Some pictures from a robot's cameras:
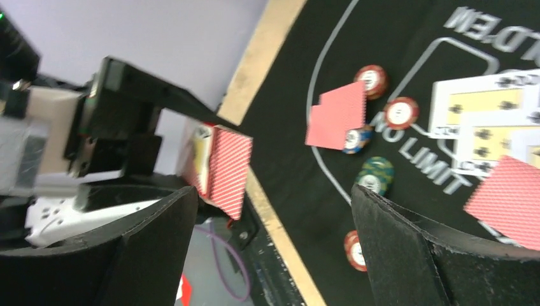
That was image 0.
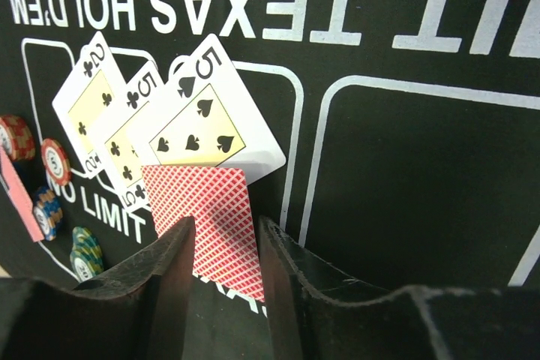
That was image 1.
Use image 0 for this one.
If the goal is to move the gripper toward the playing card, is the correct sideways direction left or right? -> Right.
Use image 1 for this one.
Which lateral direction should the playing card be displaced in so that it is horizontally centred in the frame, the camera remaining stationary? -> Right.
